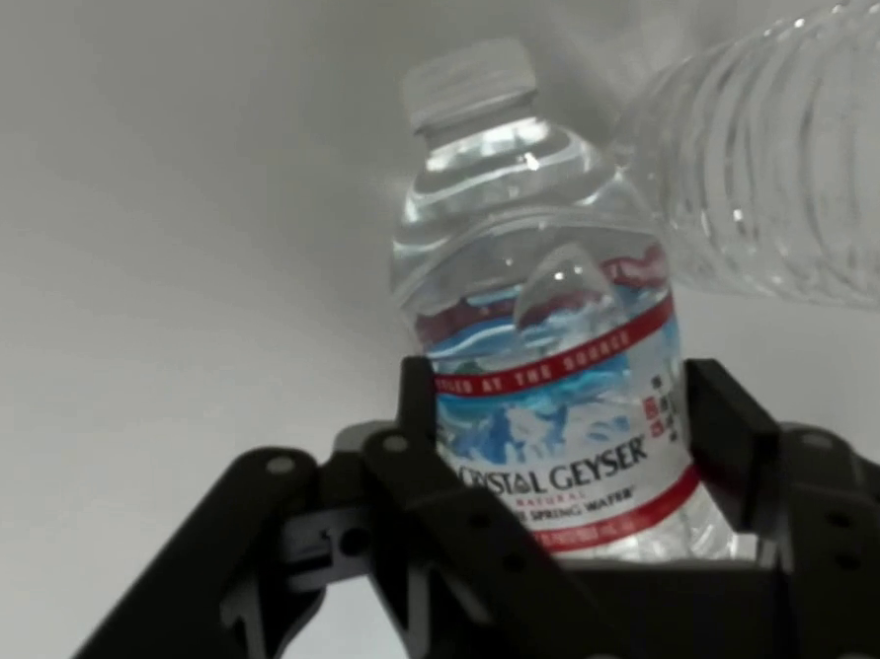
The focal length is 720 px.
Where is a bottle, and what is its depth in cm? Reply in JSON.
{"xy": [789, 167], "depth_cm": 13.2}
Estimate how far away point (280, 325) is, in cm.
18.6
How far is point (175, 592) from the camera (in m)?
0.088
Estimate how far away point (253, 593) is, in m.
0.094
